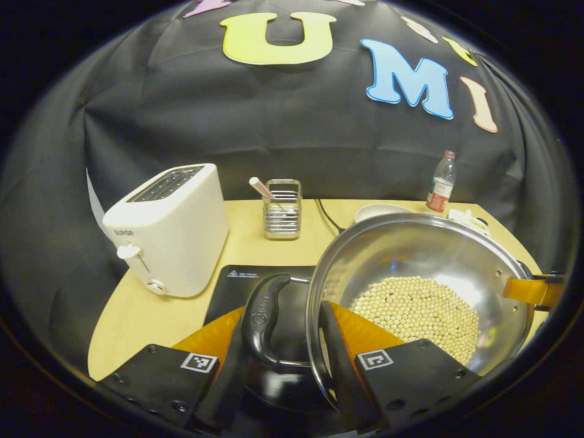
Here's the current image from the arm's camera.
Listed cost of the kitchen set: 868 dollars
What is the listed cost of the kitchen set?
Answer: 868 dollars
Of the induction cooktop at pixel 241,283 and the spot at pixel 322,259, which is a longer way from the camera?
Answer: the induction cooktop at pixel 241,283
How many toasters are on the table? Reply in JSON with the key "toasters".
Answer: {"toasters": 1}
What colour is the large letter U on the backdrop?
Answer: The letter U is yellow.
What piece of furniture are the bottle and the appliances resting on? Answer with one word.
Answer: Table
